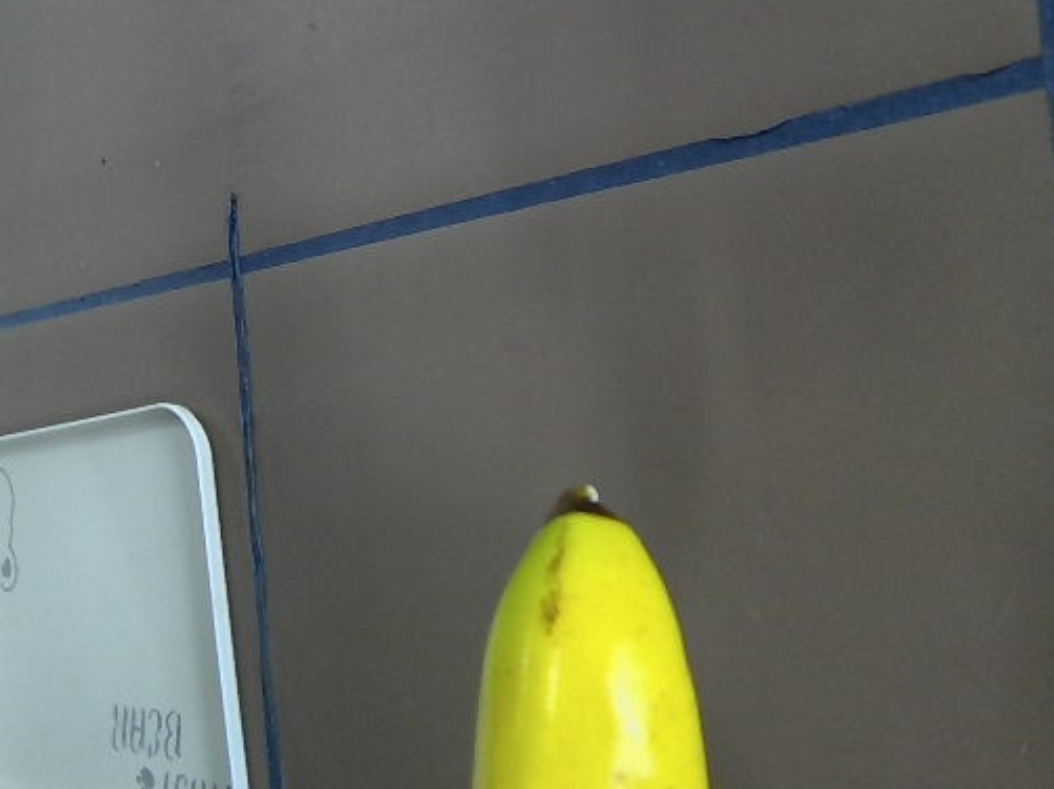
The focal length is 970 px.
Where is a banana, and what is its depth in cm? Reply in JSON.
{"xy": [591, 748], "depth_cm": 14.2}
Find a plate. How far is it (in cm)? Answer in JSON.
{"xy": [91, 720], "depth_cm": 64.0}
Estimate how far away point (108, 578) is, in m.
0.624
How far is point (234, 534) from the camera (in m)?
0.543
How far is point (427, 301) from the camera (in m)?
0.449
